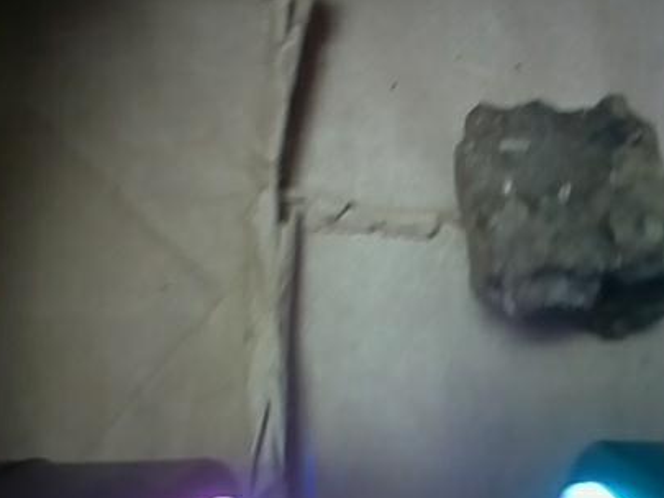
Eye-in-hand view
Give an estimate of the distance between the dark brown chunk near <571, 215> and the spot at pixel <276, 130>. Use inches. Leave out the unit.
2
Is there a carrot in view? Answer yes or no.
no
